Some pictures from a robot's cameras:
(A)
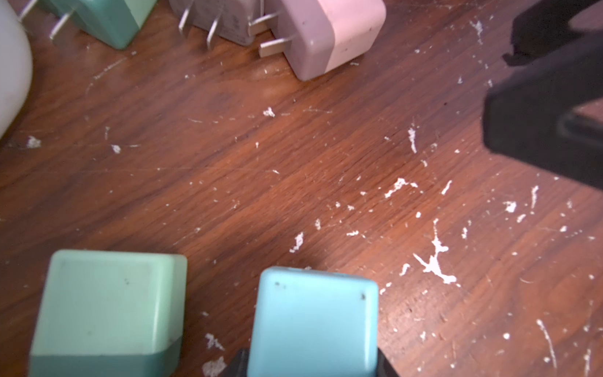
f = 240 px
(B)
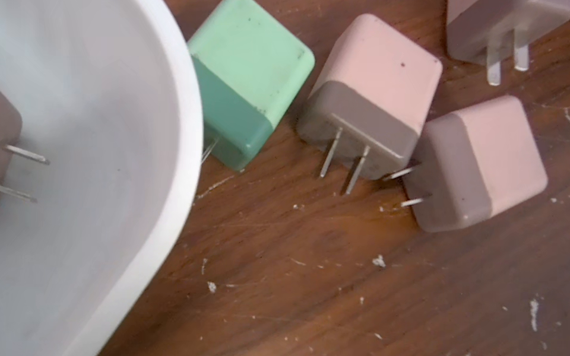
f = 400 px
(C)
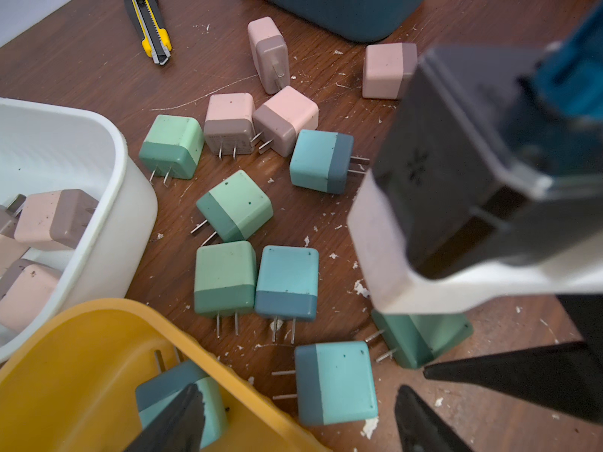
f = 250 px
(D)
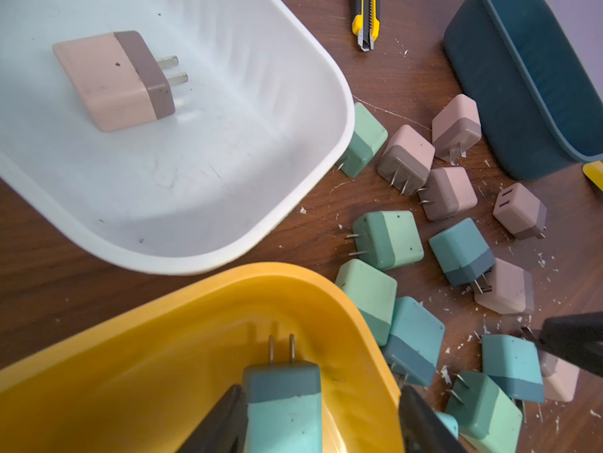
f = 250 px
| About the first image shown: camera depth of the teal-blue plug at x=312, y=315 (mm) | 73 |
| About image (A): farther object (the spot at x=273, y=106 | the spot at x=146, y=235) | spot at x=273, y=106 |
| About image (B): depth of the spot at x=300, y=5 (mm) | 186 |
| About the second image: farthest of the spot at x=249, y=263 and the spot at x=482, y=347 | spot at x=482, y=347 |
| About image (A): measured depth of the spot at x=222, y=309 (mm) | 108 |
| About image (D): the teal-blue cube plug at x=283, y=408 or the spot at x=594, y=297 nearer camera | teal-blue cube plug at x=283, y=408 |
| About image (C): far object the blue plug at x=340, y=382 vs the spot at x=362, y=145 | spot at x=362, y=145 |
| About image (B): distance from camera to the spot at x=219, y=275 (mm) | 153 |
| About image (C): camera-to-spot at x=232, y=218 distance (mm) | 187 |
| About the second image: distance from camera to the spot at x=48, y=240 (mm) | 130 |
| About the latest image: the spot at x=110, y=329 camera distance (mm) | 88 |
